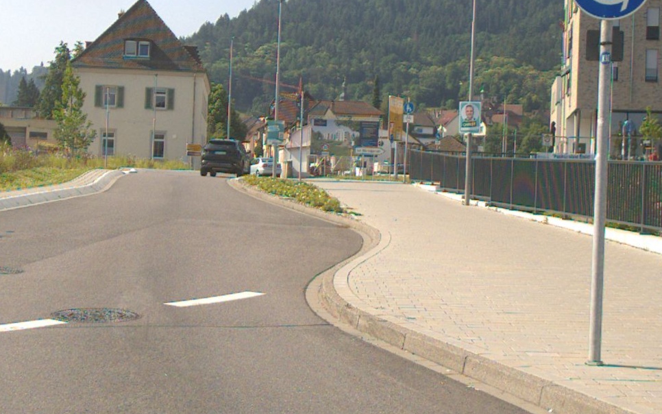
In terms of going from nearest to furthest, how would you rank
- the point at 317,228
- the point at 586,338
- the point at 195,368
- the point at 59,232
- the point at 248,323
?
the point at 195,368 → the point at 586,338 → the point at 248,323 → the point at 59,232 → the point at 317,228

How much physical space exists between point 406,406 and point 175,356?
1971 mm

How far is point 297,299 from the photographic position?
442 inches

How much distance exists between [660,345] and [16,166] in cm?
2836

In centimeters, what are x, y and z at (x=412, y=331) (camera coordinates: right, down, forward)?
(64, 93, 884)

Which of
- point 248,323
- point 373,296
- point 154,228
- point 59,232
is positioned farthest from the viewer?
point 154,228

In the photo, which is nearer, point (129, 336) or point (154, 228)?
point (129, 336)

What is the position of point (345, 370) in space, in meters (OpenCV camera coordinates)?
(0.10, 1.06, 7.65)

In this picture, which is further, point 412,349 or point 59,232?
point 59,232

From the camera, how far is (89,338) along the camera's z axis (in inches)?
337

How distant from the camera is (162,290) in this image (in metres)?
11.6

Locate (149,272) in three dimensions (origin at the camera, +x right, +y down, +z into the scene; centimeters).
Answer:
(-215, 74, 1307)

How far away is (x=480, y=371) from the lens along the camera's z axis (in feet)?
25.5

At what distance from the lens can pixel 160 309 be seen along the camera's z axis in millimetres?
10272

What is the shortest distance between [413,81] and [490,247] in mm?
28619

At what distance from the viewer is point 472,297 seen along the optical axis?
10.9 meters

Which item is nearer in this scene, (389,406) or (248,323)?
(389,406)

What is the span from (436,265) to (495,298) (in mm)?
2944

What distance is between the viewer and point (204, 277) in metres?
12.6

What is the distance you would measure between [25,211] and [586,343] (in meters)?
13.5

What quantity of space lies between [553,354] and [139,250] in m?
8.34

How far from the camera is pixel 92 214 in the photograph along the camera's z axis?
19938 mm

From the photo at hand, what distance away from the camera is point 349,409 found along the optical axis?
6.53m
